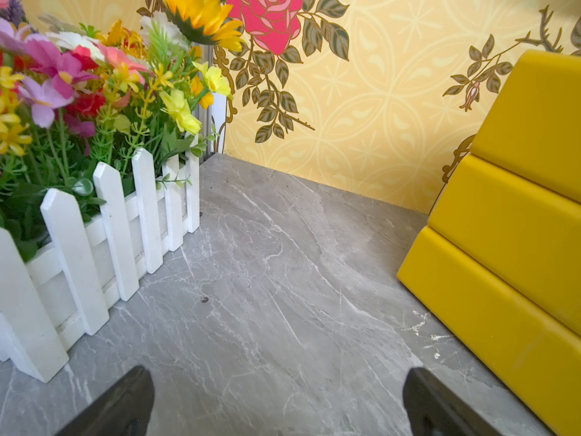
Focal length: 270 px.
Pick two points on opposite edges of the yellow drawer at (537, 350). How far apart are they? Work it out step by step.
Physical span ≈ 6.9 cm
Opposite edges: (506, 384), (562, 324)
Span in pixels = √((562 - 506)² + (384 - 324)²) = 82 px
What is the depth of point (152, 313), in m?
0.24
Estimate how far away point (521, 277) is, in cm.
21.1
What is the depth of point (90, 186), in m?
0.17
